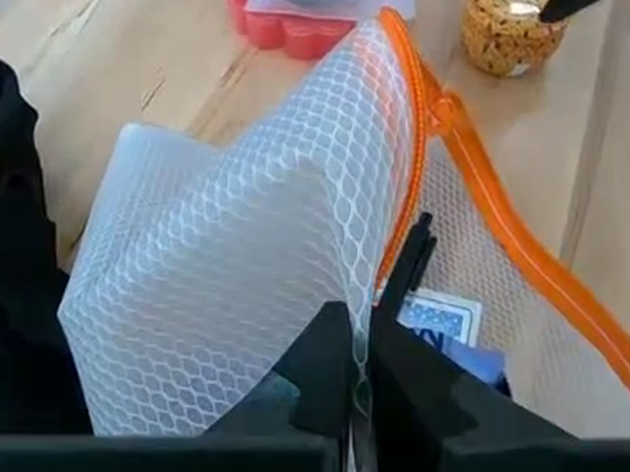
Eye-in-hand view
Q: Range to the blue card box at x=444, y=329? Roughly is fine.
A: 26 centimetres from the camera.
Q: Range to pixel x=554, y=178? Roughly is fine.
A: 30 centimetres from the camera.
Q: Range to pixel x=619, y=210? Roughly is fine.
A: 29 centimetres from the camera.
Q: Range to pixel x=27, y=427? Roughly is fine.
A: 20 centimetres from the camera.
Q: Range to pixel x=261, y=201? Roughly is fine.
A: 11 centimetres from the camera.
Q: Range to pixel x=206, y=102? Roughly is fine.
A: 34 centimetres from the camera.
